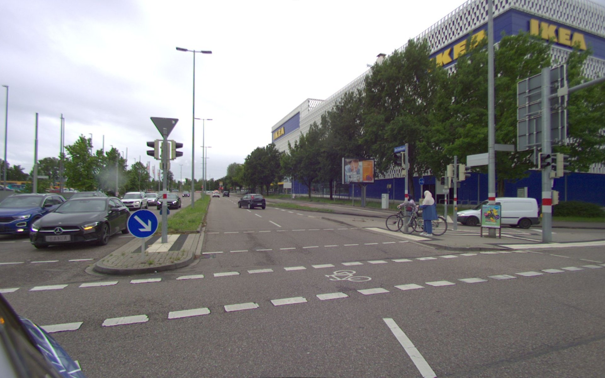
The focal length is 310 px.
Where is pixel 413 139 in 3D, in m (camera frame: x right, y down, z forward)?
(11.80, -4.82, 32.05)

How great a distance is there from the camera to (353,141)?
1818 inches

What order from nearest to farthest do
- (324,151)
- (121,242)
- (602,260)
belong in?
(602,260) < (121,242) < (324,151)

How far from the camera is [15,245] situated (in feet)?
32.2

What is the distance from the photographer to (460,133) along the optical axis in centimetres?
2492

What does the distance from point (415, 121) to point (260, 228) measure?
24.8m

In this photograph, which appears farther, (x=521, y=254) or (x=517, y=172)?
(x=517, y=172)

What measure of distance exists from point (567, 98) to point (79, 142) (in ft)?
202

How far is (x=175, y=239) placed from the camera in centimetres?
1062

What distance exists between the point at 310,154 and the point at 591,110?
3745 cm

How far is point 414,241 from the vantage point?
10519 millimetres

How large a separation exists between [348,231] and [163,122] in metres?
8.17

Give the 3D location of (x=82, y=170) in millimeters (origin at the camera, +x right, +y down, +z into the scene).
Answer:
(-35582, -2769, 51847)

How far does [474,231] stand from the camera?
1493cm

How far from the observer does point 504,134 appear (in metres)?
23.1

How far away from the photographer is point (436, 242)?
10.2 metres

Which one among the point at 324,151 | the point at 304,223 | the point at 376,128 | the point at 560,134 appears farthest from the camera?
the point at 324,151

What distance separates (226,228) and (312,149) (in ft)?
148

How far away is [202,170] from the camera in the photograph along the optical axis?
47273 mm

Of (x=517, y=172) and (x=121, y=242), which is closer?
(x=121, y=242)

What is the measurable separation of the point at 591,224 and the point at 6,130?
60030 millimetres

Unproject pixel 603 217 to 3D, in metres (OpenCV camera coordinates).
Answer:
(24.92, 2.32, 25.60)

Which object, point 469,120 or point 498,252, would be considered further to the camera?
point 469,120
